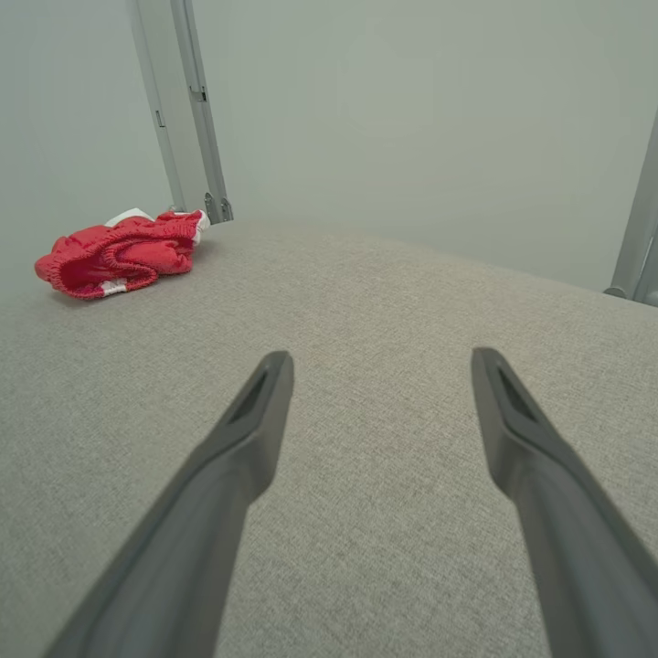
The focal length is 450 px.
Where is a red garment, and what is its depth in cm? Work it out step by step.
Position in the image: (111, 259)
Edges: (114, 226), (130, 289)
Size in pixels = sqrt((130 - 114)^2 + (289 - 226)^2) = 65 px
Physical size: about 6.6 cm
Distance from the camera = focal length * physical size / size in pixels = 450 * 6.6 / 65 = 45.7 cm
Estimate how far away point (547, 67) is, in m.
0.638
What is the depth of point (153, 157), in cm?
104.2
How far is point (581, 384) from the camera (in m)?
0.296
